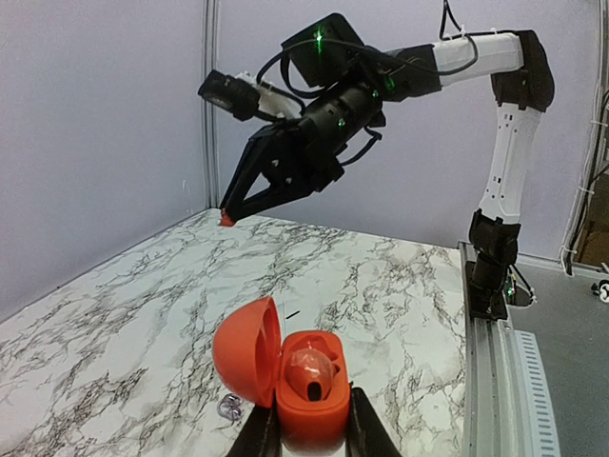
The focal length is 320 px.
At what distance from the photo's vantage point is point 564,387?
31.0 cm

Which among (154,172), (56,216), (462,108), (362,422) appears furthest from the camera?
(154,172)

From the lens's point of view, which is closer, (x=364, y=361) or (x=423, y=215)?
(x=364, y=361)

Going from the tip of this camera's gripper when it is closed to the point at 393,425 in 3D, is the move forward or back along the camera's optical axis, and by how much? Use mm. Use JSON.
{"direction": "forward", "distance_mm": 203}

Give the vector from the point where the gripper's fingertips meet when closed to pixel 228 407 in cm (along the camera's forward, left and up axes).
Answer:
(22.3, 9.2, -13.9)

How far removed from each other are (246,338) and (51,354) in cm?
46.8

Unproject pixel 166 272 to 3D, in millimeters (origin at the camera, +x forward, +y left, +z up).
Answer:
(581, 279, -74)

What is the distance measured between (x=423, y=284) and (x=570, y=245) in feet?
1.44

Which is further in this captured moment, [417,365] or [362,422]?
[417,365]

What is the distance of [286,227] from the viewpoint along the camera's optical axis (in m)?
0.80

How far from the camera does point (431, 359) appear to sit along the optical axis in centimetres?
38.5

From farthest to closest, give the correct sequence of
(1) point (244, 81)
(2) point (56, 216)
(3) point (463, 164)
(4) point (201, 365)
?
(3) point (463, 164)
(2) point (56, 216)
(4) point (201, 365)
(1) point (244, 81)

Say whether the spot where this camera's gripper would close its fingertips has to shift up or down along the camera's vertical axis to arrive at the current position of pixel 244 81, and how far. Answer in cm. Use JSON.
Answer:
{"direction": "up", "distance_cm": 18.6}

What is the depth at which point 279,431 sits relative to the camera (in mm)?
81

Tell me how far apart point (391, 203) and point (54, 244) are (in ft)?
2.54

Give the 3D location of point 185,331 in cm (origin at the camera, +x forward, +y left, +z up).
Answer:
(42.8, 18.2, -14.1)

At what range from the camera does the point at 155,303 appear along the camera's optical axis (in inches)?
19.12

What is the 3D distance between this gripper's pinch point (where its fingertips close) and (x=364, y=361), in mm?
324

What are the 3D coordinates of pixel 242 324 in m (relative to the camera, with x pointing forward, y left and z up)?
(0.088, 0.019, -0.025)

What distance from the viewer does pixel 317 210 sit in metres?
0.86

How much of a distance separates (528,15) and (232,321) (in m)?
0.82

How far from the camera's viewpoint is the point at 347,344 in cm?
42.0

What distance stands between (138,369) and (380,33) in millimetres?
802

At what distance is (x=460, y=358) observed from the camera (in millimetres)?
382

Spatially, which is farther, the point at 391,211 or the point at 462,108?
the point at 391,211

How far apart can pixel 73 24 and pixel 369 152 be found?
2.411 ft

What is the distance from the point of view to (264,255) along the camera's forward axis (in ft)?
2.16
